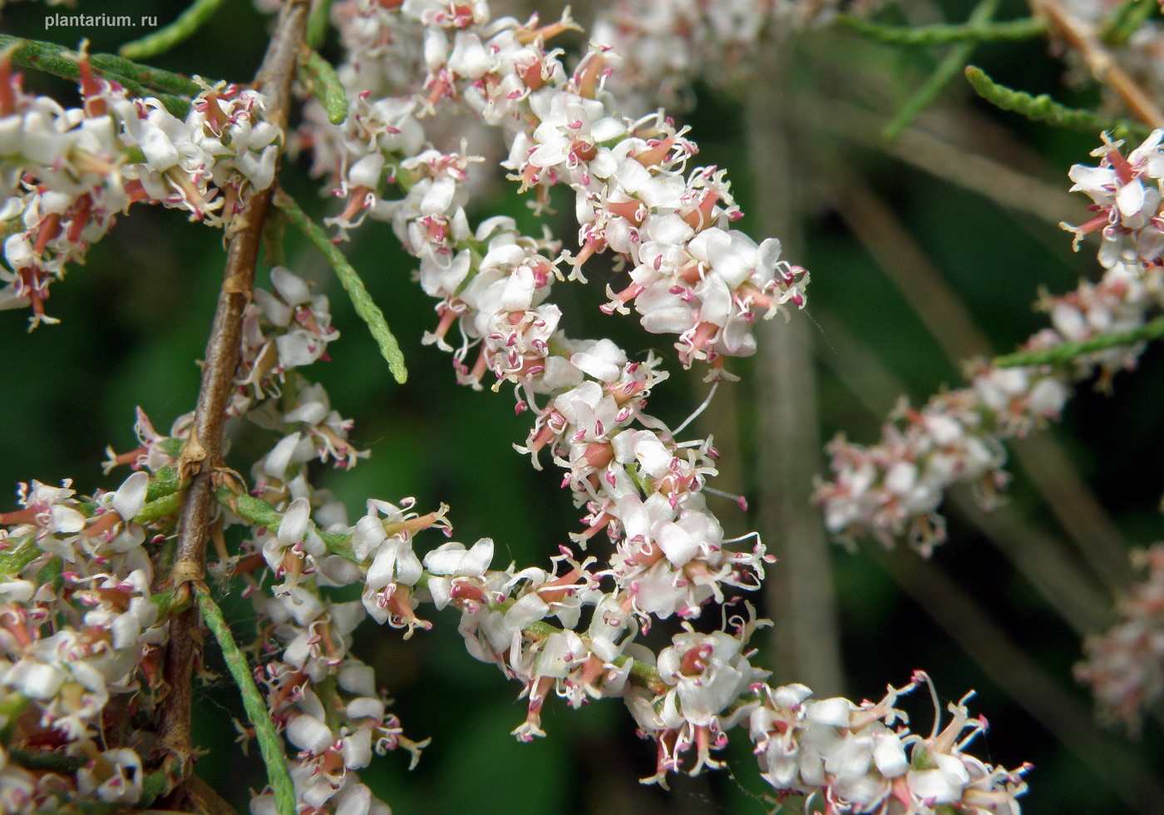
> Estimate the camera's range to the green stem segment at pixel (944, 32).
approx. 108 millimeters
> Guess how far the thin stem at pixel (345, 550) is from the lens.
approx. 88 millimeters
